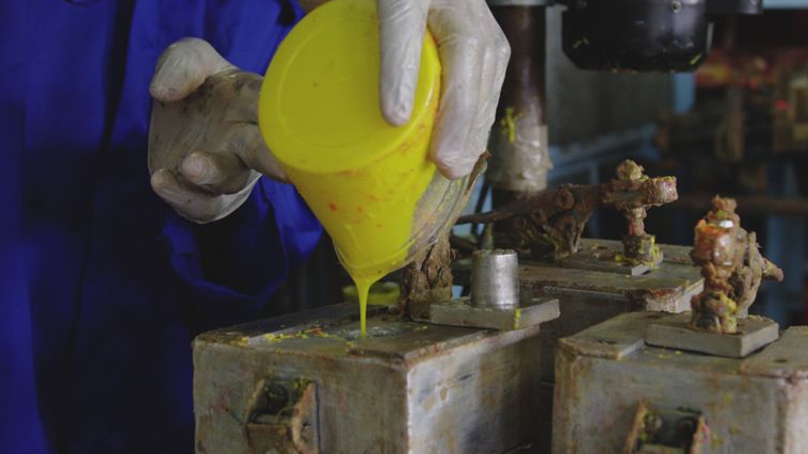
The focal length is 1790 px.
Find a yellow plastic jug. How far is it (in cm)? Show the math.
Position in the image: (356, 140)
Opposite edges: (312, 11), (400, 266)
Apparent size = √((400 − 312)² + (266 − 11)²) = 270 px
True size ≈ 14.2 cm
Depth = focal length × true size / apparent size = 1790 × 14.2 / 270 = 94.1 cm
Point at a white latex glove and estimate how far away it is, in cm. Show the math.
Position in the image: (205, 132)
Opposite edges: (193, 37), (215, 220)
Apparent size = √((215 − 193)² + (220 − 37)²) = 184 px
True size ≈ 11.0 cm
Depth = focal length × true size / apparent size = 1790 × 11.0 / 184 = 107.0 cm
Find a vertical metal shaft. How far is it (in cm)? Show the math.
Position in the image: (520, 108)
Opposite edges: (511, 199), (524, 6)
Apparent size = √((524 − 511)² + (199 − 6)²) = 193 px
True size ≈ 14.4 cm
Depth = focal length × true size / apparent size = 1790 × 14.4 / 193 = 133.6 cm
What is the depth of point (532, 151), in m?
1.33
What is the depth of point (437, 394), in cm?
92.1
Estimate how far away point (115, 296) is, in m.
1.14
